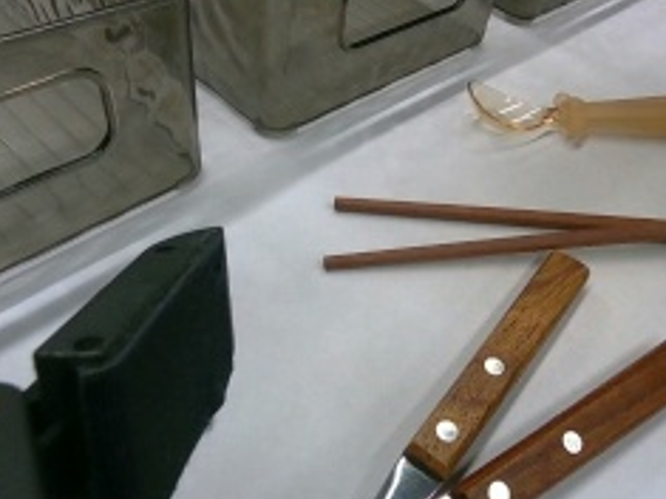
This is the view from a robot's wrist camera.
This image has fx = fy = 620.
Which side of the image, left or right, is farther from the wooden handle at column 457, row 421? Left
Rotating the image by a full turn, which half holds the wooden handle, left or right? Right
